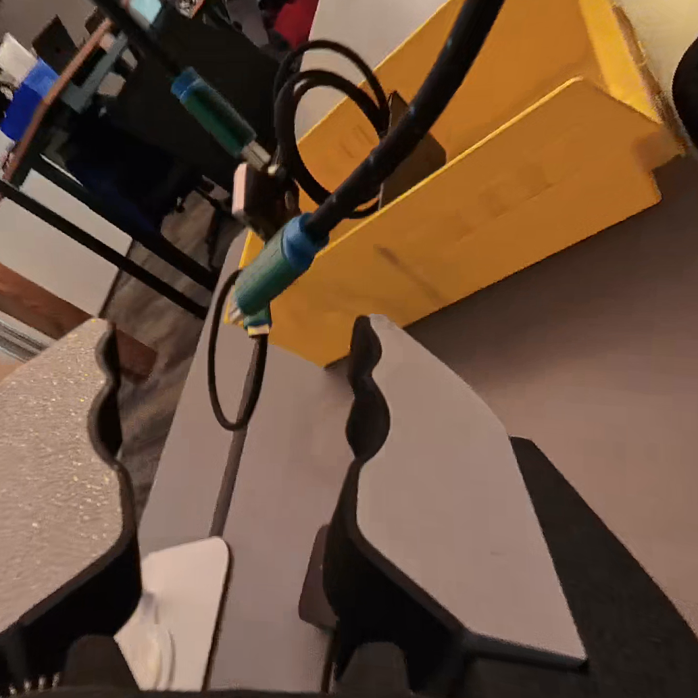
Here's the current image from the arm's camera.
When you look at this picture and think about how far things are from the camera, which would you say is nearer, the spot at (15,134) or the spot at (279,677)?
the spot at (279,677)

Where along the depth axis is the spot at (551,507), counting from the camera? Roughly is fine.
0.09 metres

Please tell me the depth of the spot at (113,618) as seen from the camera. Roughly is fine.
0.07 metres

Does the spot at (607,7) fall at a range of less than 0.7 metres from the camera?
yes

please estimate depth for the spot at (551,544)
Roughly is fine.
0.08 metres

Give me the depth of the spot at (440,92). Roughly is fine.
0.11 metres

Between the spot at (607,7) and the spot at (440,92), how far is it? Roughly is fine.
0.35 metres

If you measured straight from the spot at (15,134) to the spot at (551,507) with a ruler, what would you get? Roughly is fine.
2.70 metres

